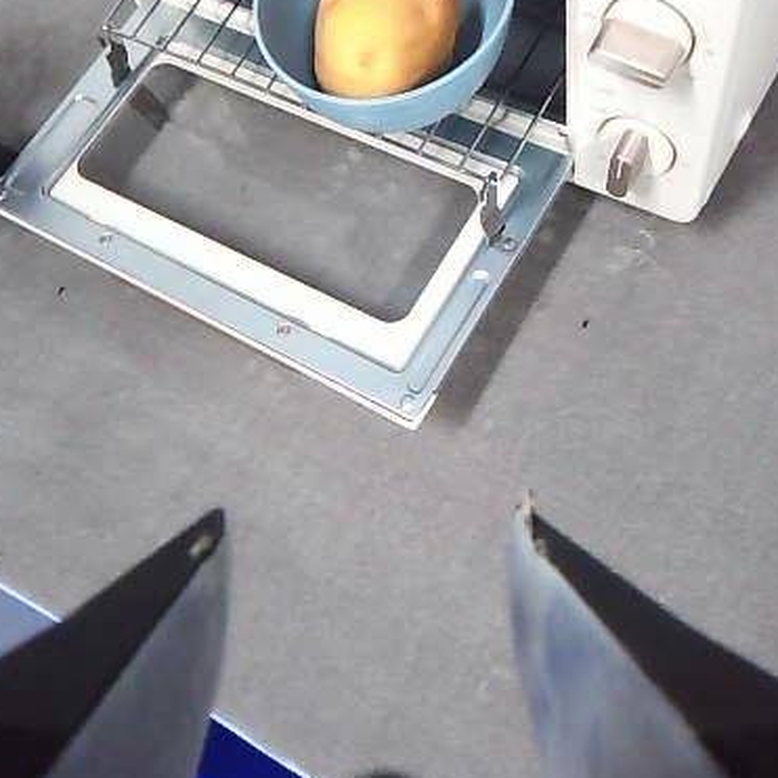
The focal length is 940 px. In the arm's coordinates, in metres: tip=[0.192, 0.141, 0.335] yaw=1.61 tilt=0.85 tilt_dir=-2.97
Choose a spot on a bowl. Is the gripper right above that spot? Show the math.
Bowl: at (294, 45)
Spot straight below the gripper: (471, 742)
Offset right in the image ~ -0.067 m
Offset up in the image ~ 0.304 m
Image right, in the arm's axes = (cos(yaw), sin(yaw)) = (cos(1.61), sin(1.61)) = (-0.039, 0.999)
Image up, in the arm's axes = (-sin(yaw), cos(yaw)) = (-0.999, -0.039)
Move = offset right * image right + offset up * image up = -0.067 * (-0.039, 0.999) + 0.304 * (-0.999, -0.039) = (-0.301, -0.079) m
New position = tip + move = (0.192, 0.141) + (-0.301, -0.079) = (-0.109, 0.062) m
Length of the move = sqrt((-0.301)**2 + (-0.079)**2) = 0.311 m
Lined up (within 0.02 m)? 0.311 >= 0.02, so no
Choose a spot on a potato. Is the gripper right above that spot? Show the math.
Potato: at (386, 9)
Spot straight below the gripper: (471, 742)
Offset right in the image ~ -0.018 m
Offset up in the image ~ 0.284 m
Image right, in the arm's axes = (cos(yaw), sin(yaw)) = (cos(1.61), sin(1.61)) = (-0.039, 0.999)
Image up, in the arm's axes = (-sin(yaw), cos(yaw)) = (-0.999, -0.039)
Move = offset right * image right + offset up * image up = -0.018 * (-0.039, 0.999) + 0.284 * (-0.999, -0.039) = (-0.283, -0.029) m
New position = tip + move = (0.192, 0.141) + (-0.283, -0.029) = (-0.091, 0.112) m
Length of the move = sqrt((-0.283)**2 + (-0.029)**2) = 0.284 m
Lined up (within 0.02 m)? 0.284 >= 0.02, so no
